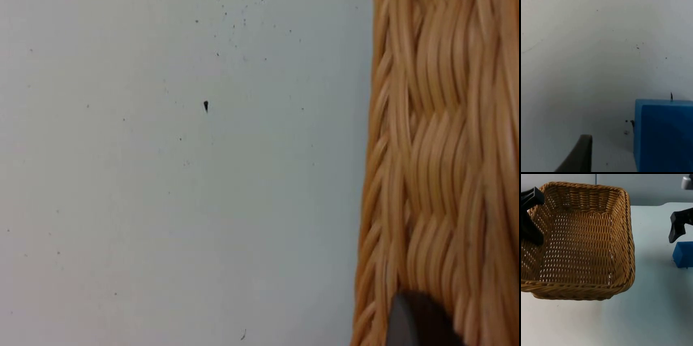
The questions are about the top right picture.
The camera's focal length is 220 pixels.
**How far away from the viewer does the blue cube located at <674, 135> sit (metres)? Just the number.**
0.14

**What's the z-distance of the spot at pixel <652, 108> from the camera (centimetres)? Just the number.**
15

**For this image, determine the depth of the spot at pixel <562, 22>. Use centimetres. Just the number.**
20

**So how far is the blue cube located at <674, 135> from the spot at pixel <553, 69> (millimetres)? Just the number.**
121

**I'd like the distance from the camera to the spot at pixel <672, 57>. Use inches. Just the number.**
8

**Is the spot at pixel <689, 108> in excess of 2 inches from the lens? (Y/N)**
Y

